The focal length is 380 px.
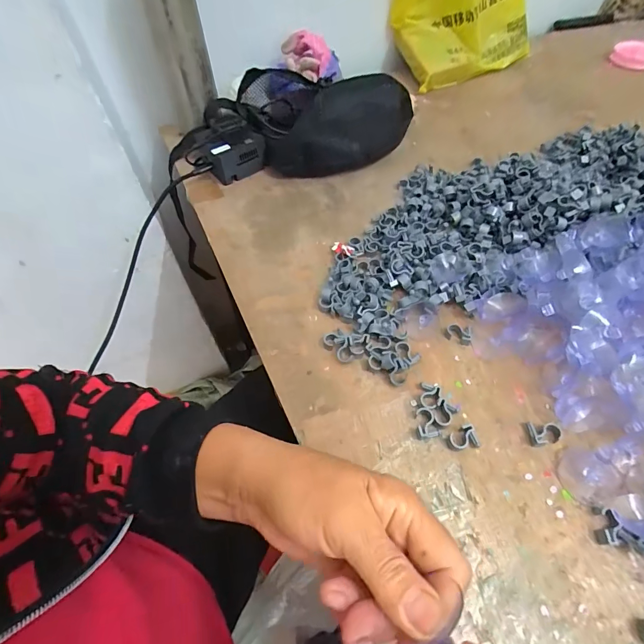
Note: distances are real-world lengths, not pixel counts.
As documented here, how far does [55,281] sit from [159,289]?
0.566ft

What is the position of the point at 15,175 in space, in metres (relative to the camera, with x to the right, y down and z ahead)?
(-0.447, -0.214, 0.555)

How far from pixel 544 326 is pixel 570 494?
154 millimetres

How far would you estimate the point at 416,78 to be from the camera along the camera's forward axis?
70.0cm

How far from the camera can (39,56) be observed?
1.382ft

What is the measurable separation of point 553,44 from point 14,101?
965 millimetres

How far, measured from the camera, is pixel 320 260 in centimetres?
44.6

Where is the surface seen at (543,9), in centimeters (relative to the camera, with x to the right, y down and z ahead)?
(65.2, -92.0, 111.8)

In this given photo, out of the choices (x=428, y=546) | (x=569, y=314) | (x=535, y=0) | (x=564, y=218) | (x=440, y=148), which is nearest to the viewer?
(x=428, y=546)

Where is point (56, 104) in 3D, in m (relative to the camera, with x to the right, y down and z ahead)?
(-0.330, -0.270, 0.471)

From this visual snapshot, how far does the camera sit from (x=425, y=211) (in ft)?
1.572

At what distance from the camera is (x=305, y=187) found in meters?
0.520

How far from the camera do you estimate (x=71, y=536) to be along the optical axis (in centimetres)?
24.5

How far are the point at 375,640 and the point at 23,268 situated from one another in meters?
0.760

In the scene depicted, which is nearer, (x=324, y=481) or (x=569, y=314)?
(x=324, y=481)

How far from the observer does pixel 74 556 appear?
23.9cm

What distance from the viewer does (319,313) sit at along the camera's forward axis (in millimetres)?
400

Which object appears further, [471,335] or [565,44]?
[565,44]

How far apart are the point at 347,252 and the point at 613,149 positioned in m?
0.414

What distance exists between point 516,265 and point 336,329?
21.2cm

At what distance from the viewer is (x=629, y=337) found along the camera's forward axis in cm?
33.6

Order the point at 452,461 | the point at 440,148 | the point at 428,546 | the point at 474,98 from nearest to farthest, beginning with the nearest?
the point at 428,546 → the point at 452,461 → the point at 440,148 → the point at 474,98
